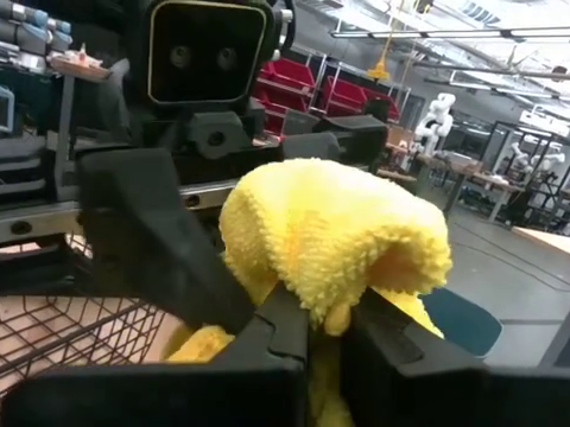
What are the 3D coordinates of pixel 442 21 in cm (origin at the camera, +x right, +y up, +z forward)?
(194.0, 236.4, 471.5)

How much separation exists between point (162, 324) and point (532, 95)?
19.136ft

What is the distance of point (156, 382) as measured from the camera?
0.034 meters

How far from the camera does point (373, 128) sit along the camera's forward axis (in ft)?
0.632

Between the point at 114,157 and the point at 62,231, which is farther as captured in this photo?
the point at 62,231

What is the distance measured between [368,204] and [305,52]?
15.154ft

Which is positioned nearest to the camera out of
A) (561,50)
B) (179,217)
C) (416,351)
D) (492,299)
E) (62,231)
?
(416,351)

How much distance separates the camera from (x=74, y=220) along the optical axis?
0.461 feet

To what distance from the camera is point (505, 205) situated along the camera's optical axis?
5104 millimetres

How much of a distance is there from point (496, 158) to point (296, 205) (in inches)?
220.85

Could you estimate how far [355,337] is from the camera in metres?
0.076

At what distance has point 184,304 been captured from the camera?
0.109 meters

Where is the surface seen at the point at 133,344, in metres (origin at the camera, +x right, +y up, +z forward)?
(-0.177, -0.153, 0.446)

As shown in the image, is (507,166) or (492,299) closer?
(492,299)

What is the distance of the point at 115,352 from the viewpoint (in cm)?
43.1

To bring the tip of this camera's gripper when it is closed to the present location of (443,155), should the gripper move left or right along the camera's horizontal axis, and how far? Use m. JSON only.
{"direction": "right", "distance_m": 1.470}

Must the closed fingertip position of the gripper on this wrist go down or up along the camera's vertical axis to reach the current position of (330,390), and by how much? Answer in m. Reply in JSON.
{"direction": "down", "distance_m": 0.020}

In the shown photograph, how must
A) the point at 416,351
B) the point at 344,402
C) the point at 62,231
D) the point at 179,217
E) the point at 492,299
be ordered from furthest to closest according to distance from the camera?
the point at 492,299, the point at 62,231, the point at 179,217, the point at 344,402, the point at 416,351

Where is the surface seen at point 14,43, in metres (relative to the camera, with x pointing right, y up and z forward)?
(-1.353, 0.853, 1.910)

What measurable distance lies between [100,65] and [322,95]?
2.666 metres

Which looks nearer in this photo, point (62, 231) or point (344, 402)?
point (344, 402)

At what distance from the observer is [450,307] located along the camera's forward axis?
565 millimetres

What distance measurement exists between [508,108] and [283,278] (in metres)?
5.896

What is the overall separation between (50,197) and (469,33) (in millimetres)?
5578

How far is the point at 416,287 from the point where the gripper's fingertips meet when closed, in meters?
0.029

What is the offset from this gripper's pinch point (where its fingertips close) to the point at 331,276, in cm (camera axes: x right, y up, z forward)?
(-0.1, 0.6, -2.8)

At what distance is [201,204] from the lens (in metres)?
0.165
